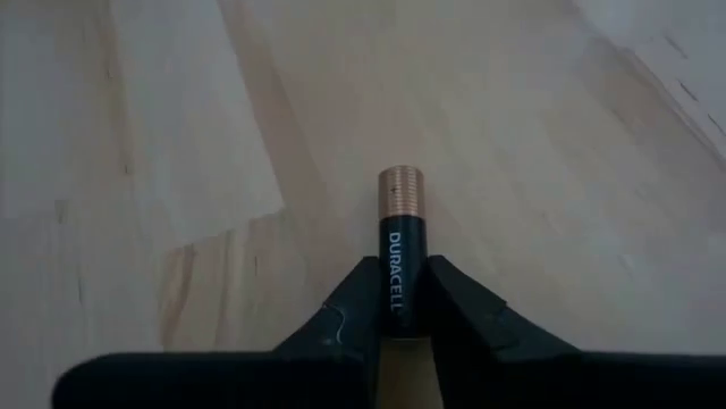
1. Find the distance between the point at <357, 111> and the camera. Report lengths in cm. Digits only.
12.2
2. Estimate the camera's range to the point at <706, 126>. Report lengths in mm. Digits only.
113
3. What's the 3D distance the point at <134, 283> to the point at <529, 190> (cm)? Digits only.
11.8
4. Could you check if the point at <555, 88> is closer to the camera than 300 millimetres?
Yes
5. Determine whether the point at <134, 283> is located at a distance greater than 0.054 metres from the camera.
Yes
